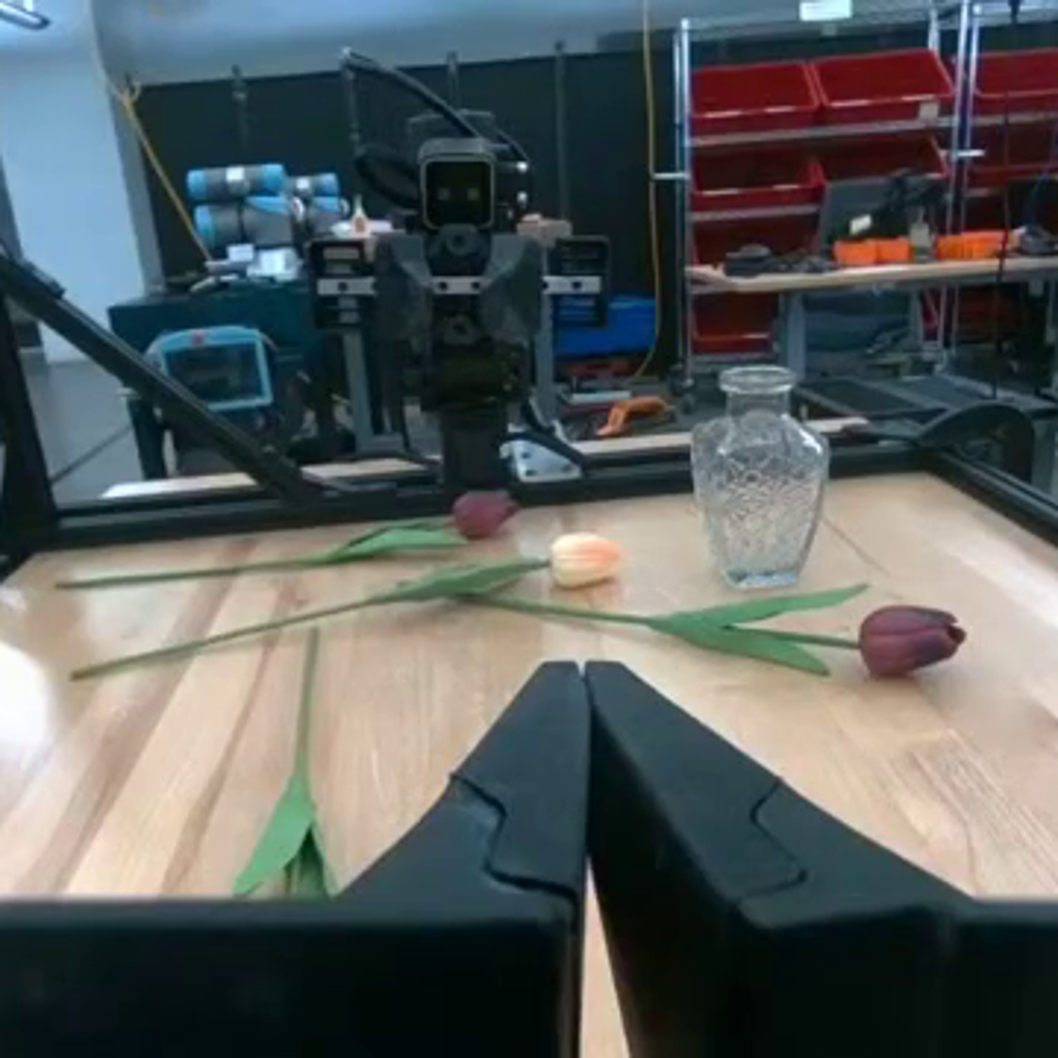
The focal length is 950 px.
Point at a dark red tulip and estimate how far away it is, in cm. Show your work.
Position in the image: (909, 639)
Edge pixels: (859, 640), (962, 640)
Size in the image = 962 - 859 = 103 px
Actual size ≈ 4.7 cm
Depth = focal length · actual size / size in the image = 950 · 4.7 / 103 = 43.3 cm
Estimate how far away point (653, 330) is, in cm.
445.1
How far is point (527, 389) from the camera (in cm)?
74.5
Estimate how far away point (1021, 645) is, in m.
0.49
